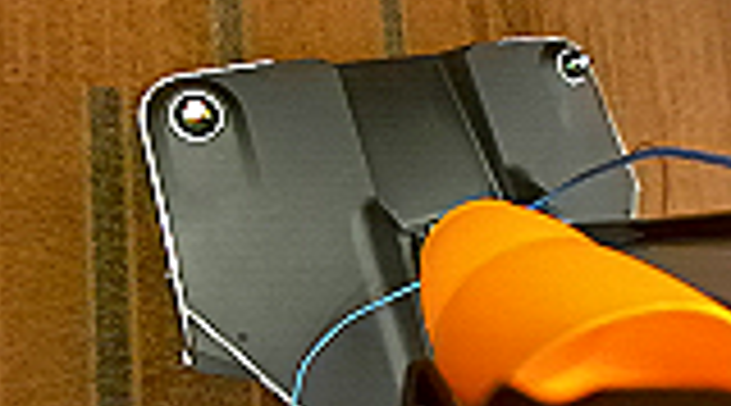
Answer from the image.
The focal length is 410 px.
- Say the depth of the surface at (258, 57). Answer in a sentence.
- I'd say 74.1 centimeters.
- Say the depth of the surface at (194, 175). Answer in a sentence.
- I'd say 42.4 centimeters.
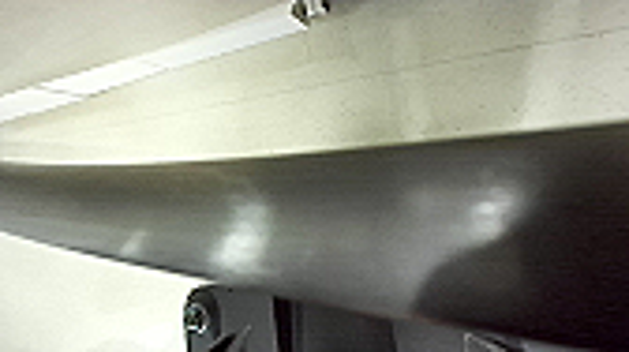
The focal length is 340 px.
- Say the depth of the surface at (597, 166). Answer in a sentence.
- I'd say 7.6 centimeters.
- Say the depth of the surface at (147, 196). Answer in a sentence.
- I'd say 11.9 centimeters.
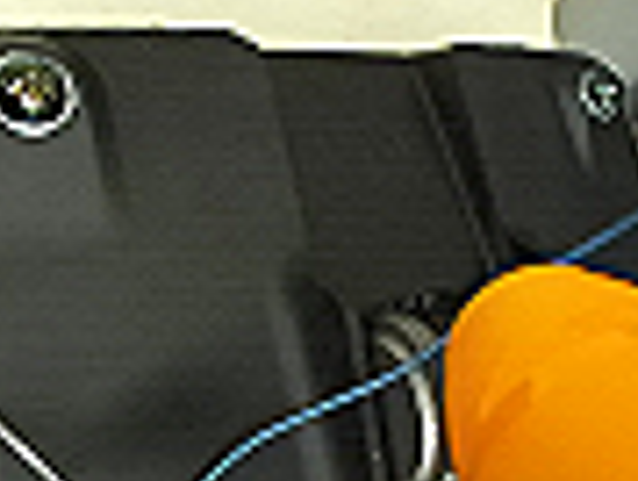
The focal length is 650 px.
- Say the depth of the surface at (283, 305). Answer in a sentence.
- I'd say 45.3 centimeters.
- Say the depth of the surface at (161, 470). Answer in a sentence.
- I'd say 39.6 centimeters.
